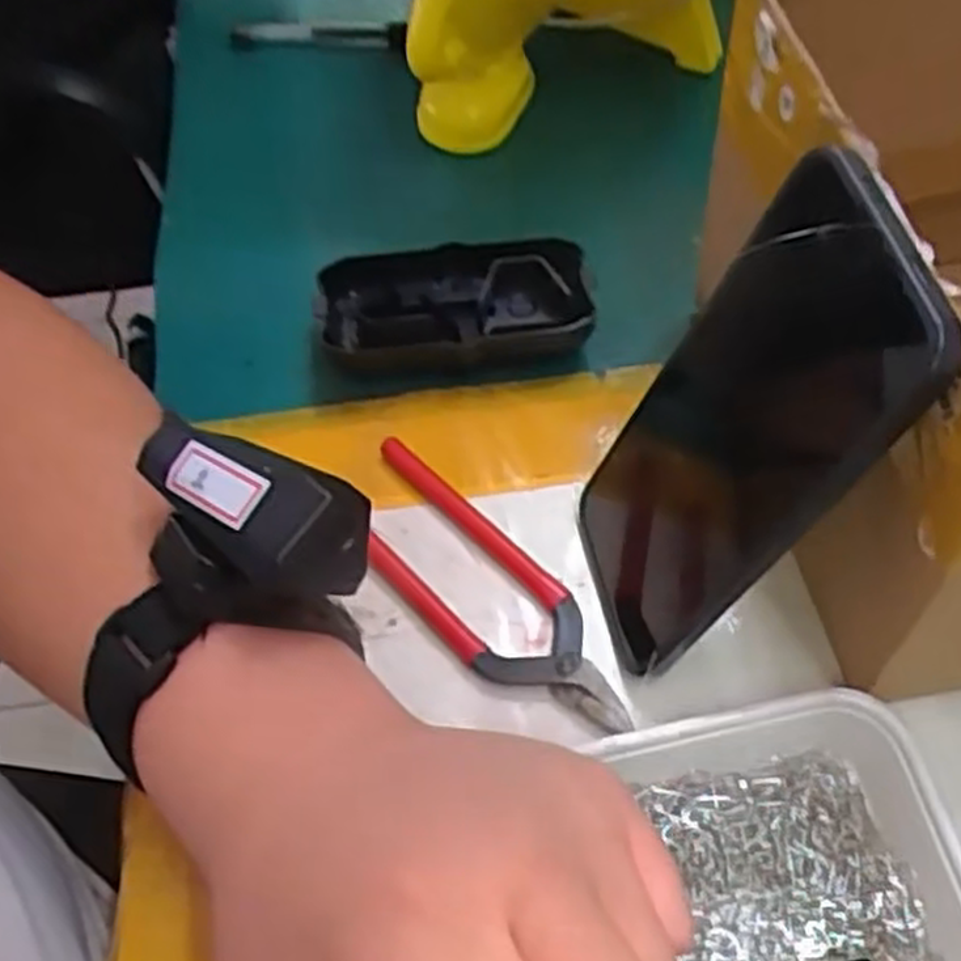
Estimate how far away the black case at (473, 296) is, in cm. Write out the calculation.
Edges: (318, 324), (588, 289)
Physical size across the view ≈ 11.3 cm
Size in the image = √((588 − 318)² + (324 − 289)²) = 272 px
Focal length ≈ 1000 px
Depth = focal length × physical size ÷ size in the image = 1000 × 11.3 ÷ 272 = 41.5 cm
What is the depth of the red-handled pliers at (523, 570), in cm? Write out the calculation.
Edges: (386, 438), (632, 730)
Physical size across the view ≈ 13.7 cm
Size in the image = √((632 − 386)² + (730 − 438)²) = 382 px
Depth = focal length × physical size ÷ size in the image = 1000 × 13.7 ÷ 382 = 35.9 cm
